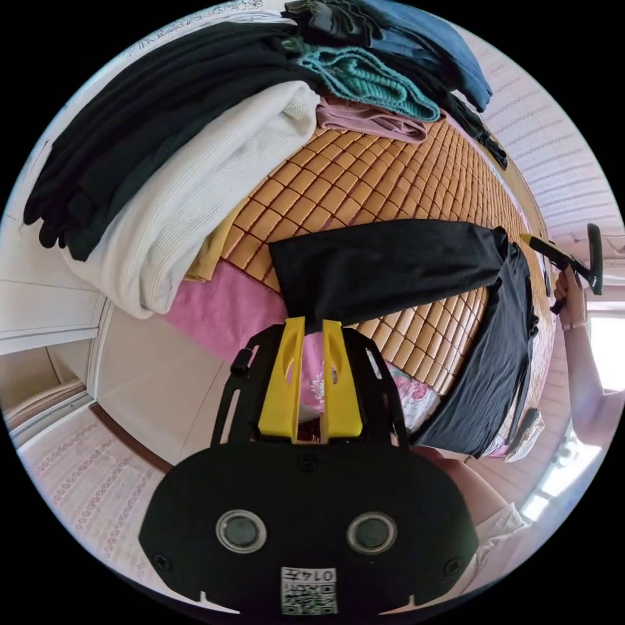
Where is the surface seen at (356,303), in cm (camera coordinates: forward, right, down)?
(22.1, 5.0, -1.8)

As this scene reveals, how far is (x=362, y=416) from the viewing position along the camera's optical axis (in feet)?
0.213

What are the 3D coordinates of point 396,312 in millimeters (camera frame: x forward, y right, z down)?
(235, 110, -8)

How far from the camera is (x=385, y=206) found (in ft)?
0.758

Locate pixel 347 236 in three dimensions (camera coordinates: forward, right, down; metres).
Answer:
(0.216, 0.041, -0.104)

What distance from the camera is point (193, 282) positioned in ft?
0.624

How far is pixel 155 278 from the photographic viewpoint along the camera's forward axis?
3.71 inches

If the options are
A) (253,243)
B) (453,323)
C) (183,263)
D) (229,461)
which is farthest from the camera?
(453,323)

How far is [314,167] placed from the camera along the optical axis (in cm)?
20.8

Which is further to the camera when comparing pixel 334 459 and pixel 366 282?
pixel 366 282

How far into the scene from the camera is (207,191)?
0.101m

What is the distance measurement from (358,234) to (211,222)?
17.3cm

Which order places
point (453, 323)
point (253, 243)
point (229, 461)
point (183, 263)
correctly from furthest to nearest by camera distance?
1. point (453, 323)
2. point (253, 243)
3. point (183, 263)
4. point (229, 461)

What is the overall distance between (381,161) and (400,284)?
0.726 feet

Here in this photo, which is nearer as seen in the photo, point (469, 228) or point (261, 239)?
point (261, 239)

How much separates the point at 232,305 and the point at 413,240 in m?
0.263

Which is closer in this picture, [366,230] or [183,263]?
[183,263]

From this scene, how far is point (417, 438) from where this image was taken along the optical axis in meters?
0.264

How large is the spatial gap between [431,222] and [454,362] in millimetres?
247

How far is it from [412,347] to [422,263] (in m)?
0.125

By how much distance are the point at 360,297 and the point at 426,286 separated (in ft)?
0.365

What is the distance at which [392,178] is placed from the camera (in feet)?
0.775

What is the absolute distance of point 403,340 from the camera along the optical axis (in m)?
0.243
